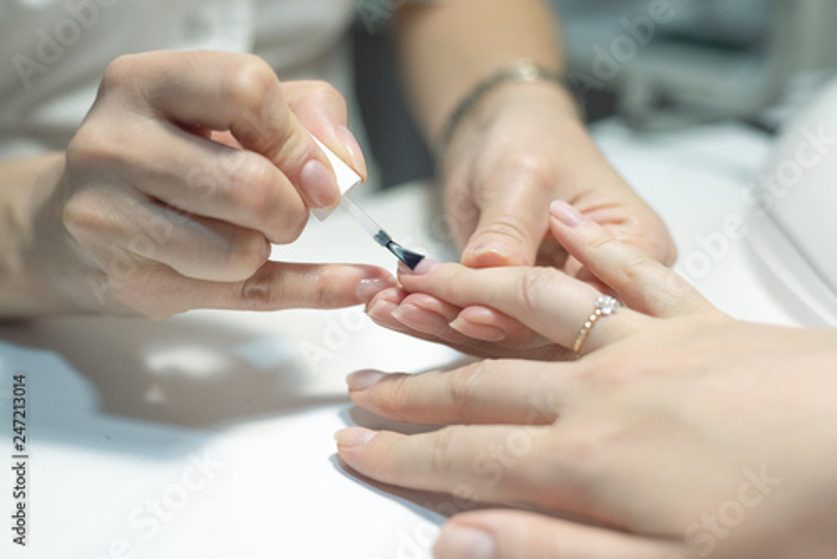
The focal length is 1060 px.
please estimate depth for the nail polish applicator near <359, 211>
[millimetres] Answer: 316 mm
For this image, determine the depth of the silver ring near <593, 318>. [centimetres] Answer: 28.8 cm
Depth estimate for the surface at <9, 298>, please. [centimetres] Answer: 33.7 cm
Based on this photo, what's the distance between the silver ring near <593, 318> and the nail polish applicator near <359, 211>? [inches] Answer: 3.0 in
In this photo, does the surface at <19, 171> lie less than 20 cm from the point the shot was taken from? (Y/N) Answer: N
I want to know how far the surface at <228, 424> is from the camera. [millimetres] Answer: 309 mm
